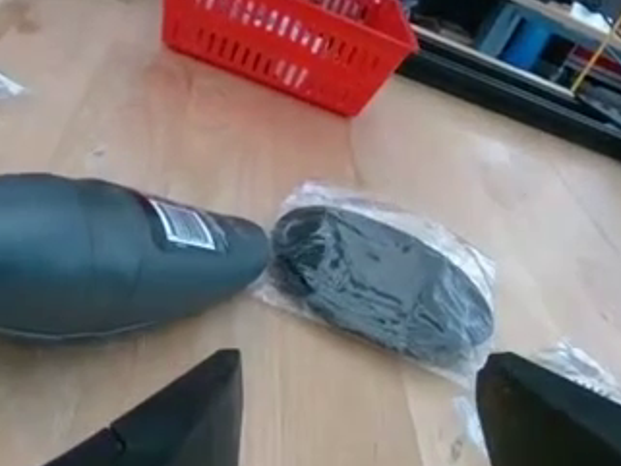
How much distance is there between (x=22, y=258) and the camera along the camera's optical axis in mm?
151

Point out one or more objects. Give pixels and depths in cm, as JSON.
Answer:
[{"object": "dark grey tapered tube", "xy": [62, 262], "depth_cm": 15.8}]

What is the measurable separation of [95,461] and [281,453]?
13.1cm

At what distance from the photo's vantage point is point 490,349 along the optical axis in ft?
0.910

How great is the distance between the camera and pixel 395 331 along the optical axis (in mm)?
243

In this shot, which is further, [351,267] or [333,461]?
[351,267]

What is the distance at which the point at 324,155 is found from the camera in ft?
1.166

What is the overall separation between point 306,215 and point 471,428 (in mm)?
108

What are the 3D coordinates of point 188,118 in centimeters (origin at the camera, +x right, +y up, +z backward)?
(-6.3, 5.8, -32.6)

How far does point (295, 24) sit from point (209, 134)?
0.092 meters

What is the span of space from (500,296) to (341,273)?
10.7 centimetres

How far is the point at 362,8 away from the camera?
45.0 centimetres

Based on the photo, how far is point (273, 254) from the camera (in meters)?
0.256

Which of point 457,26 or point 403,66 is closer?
point 403,66

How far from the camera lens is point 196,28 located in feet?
1.212

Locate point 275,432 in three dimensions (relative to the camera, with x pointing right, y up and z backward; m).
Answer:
(-0.011, -0.062, -0.193)

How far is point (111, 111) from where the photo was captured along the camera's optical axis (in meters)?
0.301

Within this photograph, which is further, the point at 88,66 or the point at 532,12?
the point at 532,12
